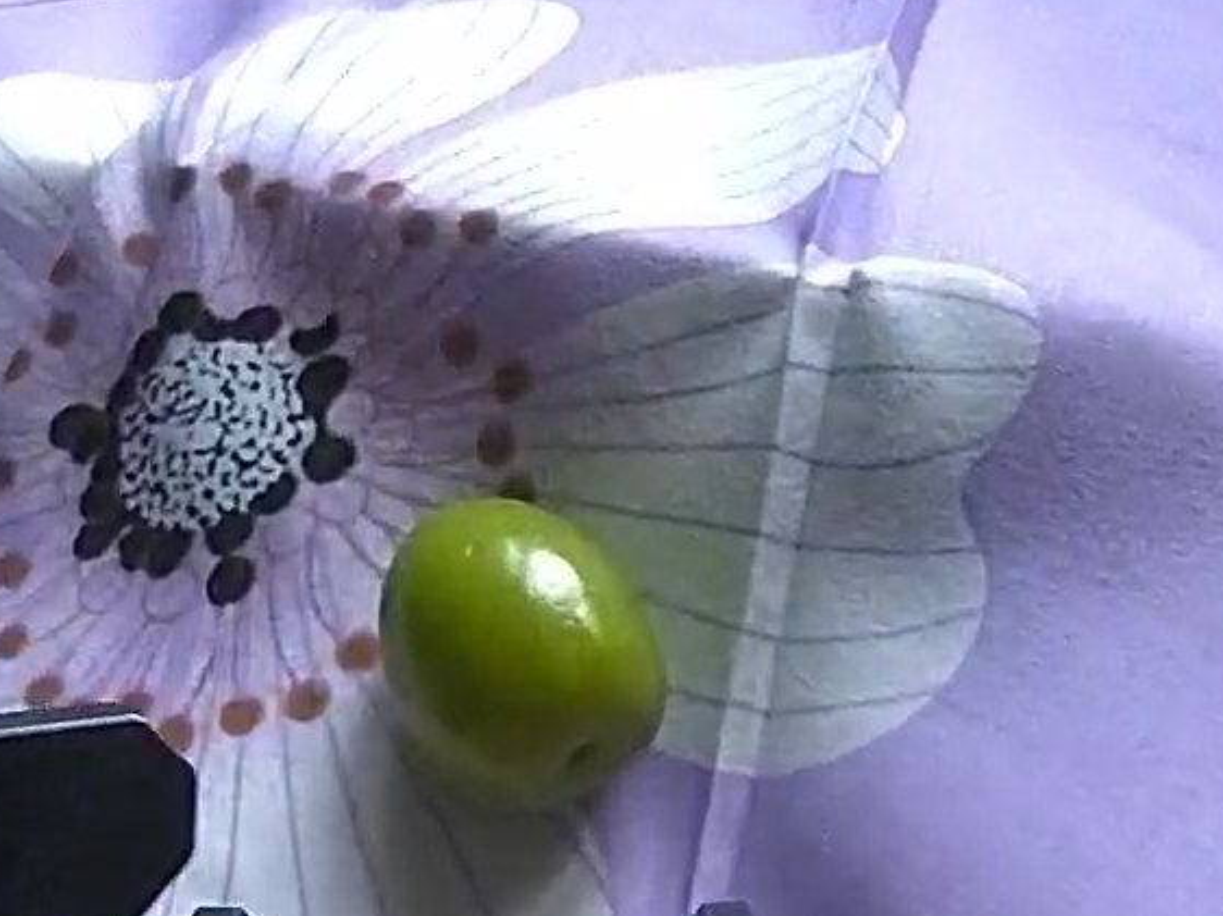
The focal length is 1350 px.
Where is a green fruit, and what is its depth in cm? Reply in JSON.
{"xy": [519, 651], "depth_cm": 15.3}
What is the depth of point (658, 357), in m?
0.179
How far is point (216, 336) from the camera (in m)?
0.202
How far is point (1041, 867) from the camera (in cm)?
13.4
